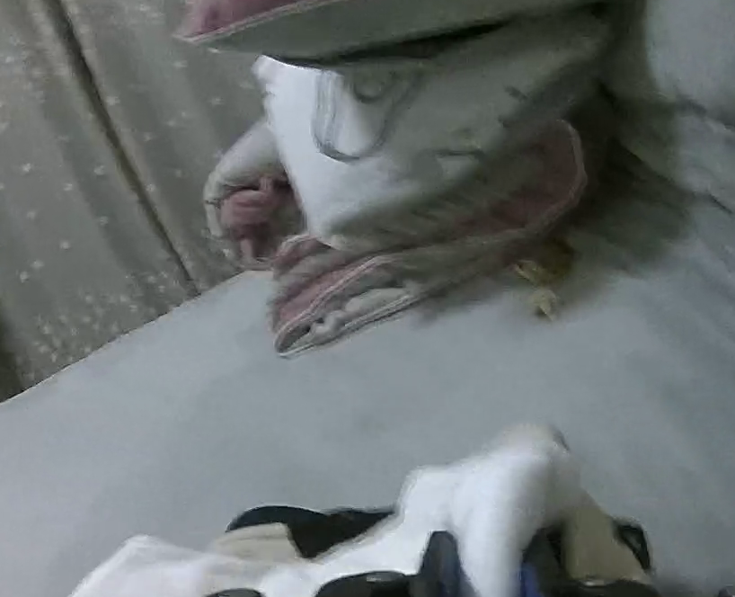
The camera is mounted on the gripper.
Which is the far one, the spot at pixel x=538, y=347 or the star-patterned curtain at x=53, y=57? The star-patterned curtain at x=53, y=57
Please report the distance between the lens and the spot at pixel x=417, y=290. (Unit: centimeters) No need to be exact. 77cm
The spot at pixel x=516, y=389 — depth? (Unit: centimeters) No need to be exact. 47cm
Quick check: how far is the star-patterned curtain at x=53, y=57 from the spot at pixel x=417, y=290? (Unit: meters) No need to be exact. 2.11m
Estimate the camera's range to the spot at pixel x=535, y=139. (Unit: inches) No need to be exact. 27in
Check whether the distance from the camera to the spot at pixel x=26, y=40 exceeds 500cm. No
